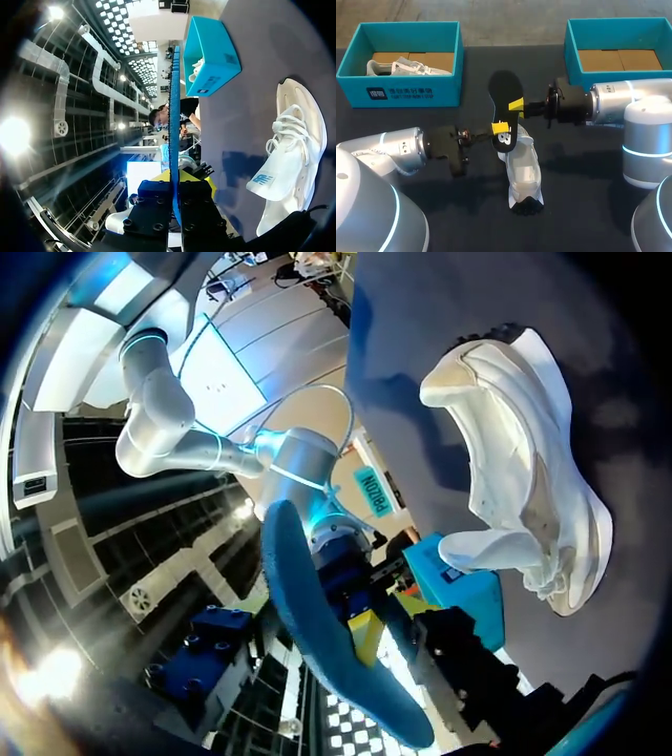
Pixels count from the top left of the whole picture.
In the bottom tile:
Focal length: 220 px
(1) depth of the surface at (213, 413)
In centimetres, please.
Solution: 156.9 centimetres
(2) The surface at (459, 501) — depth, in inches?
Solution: 16.7 inches
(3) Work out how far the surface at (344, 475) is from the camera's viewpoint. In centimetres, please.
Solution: 223.1 centimetres
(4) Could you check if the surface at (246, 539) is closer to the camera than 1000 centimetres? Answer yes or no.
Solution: Yes
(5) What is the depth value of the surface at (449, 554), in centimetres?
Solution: 14.3 centimetres
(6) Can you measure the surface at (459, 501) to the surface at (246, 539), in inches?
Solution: 261.6 inches
